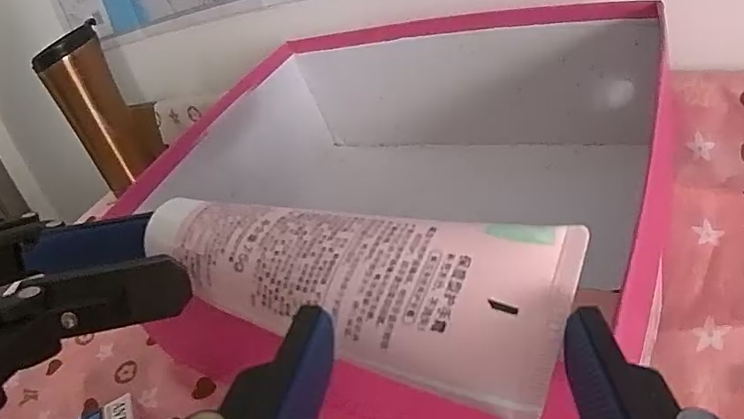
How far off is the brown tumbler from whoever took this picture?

~528 millimeters.

